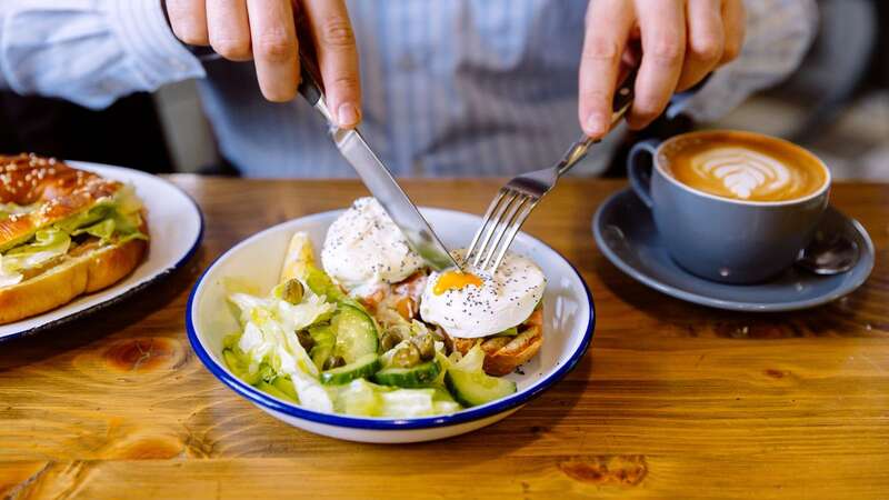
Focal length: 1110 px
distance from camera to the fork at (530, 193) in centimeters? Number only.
60.6
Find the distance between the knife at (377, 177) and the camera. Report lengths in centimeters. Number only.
58.8
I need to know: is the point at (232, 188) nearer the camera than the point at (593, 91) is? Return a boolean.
False
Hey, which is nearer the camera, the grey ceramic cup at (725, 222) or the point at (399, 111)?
grey ceramic cup at (725, 222)
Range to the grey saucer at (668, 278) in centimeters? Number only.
66.1
